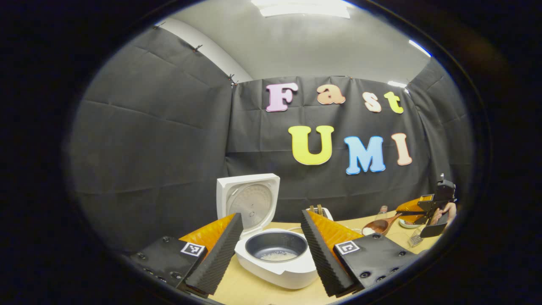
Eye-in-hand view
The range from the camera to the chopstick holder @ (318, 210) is 61.3 cm.
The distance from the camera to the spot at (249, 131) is 110.7 cm.
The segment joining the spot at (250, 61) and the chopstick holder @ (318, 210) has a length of 298.3 cm.
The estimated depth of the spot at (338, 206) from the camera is 84.3 cm.
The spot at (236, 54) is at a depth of 187.6 cm.
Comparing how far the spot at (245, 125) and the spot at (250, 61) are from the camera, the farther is the spot at (250, 61).
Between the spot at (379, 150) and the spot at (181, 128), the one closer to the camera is the spot at (181, 128).
